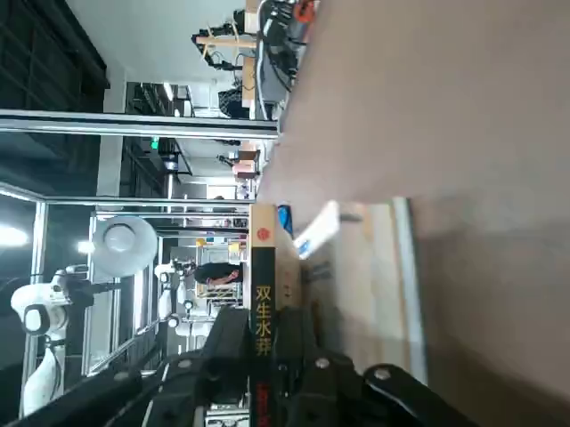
In this image, the depth of the point at (54, 157) is roughly 436.1 cm.
The range from the camera to the point at (301, 230) is 55.3 cm.
Comparing the point at (346, 190) and the point at (130, 184), the more distant object is the point at (130, 184).
Comparing the point at (14, 91) with the point at (109, 225), the object at greater depth is the point at (14, 91).
A straight line from the point at (54, 157) to the point at (109, 225) would be 464.9 cm long.
The distance between the lens and the point at (362, 124) is 29.0 cm.
